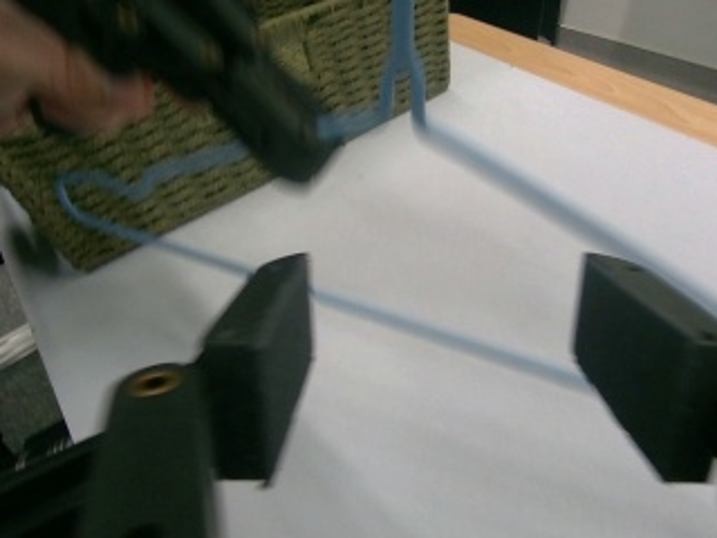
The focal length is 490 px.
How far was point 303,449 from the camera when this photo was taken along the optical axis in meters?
0.270

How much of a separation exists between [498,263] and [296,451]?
17.9 cm

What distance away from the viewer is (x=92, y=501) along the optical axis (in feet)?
0.169

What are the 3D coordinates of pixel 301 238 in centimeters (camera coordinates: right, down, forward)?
(-4.3, -2.3, 38.0)

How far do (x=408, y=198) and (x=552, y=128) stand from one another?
0.508ft

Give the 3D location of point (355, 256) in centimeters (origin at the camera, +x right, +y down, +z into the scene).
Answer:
(-0.2, -0.9, 35.9)

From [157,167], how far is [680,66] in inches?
65.12

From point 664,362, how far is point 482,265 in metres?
0.269

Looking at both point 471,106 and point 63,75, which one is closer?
point 63,75

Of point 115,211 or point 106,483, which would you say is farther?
point 115,211

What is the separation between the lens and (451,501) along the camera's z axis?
0.787 ft

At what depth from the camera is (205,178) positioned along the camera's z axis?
398 millimetres

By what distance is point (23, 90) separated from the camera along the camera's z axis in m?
0.182

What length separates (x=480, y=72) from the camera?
1.649ft

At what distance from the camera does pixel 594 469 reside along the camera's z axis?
0.237 metres

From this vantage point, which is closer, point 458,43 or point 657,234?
point 657,234

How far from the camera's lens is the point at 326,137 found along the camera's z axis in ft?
0.505

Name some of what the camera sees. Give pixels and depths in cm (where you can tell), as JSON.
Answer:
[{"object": "basket", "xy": [182, 189], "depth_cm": 39.2}, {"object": "hanger", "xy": [453, 337]}]
